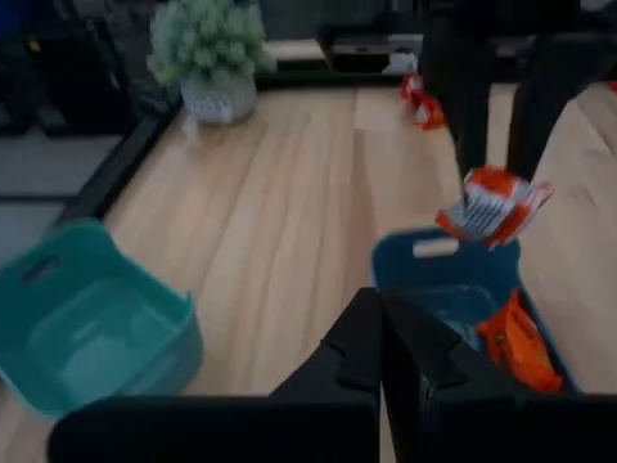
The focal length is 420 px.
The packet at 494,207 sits 170 mm from the camera.
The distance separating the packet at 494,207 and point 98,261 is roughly 310 mm.
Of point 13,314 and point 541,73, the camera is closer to point 541,73.
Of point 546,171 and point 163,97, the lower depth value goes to point 546,171.
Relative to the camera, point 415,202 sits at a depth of 400 mm.
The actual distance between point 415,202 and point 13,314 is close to 344 mm.
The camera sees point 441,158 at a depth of 449 mm.
